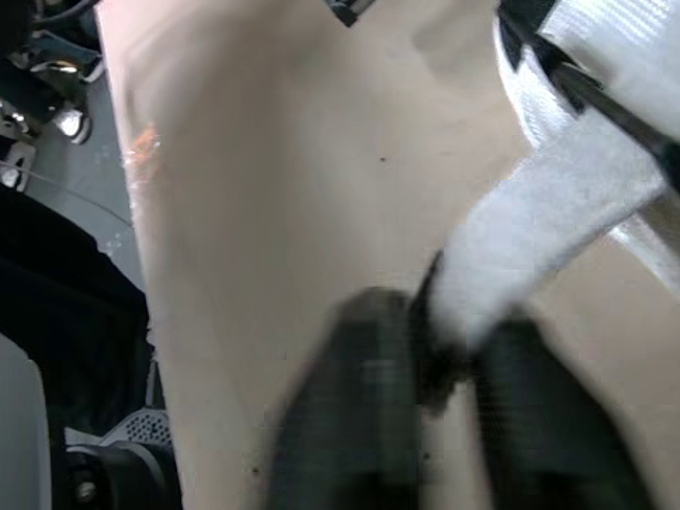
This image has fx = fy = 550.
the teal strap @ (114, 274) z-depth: Not in this picture
depth of the spot at pixel (225, 374): 0.18 m
